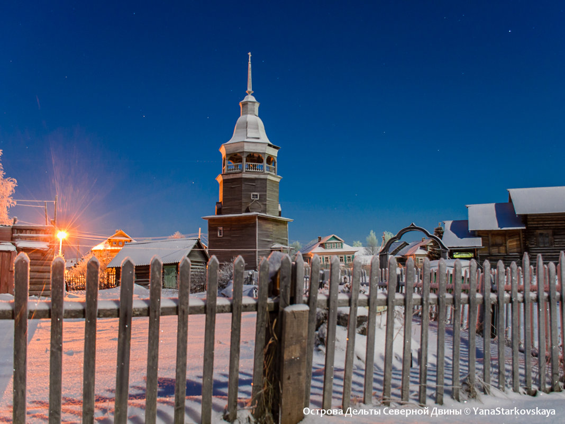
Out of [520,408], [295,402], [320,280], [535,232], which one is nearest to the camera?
[295,402]

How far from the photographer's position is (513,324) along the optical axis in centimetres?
471

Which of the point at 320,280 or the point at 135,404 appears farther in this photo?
the point at 320,280

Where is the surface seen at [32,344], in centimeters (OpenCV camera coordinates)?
(-456, 242, 682)

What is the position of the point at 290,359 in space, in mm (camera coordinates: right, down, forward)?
(67, 1291, 3275)

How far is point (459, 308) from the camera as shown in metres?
4.17

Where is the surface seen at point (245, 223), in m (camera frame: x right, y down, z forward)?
(-3.31, 1.00, 33.75)

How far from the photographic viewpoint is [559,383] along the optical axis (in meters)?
4.81

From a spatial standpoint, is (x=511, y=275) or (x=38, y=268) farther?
(x=38, y=268)

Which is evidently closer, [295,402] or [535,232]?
[295,402]

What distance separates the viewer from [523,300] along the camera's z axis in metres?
4.70

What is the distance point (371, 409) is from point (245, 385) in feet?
5.16

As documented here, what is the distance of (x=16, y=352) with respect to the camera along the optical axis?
269 cm

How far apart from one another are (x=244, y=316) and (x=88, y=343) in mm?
8821

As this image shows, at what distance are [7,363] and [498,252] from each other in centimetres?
3512

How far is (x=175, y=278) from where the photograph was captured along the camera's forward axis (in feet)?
102

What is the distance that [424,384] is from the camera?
3.96m

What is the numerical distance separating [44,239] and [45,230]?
41cm

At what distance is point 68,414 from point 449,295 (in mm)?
4072

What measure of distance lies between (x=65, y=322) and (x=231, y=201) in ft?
81.7

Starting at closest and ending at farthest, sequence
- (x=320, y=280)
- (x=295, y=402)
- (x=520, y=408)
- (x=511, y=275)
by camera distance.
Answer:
(x=295, y=402) → (x=520, y=408) → (x=511, y=275) → (x=320, y=280)

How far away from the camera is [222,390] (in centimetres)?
431

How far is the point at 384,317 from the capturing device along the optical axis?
8344 mm
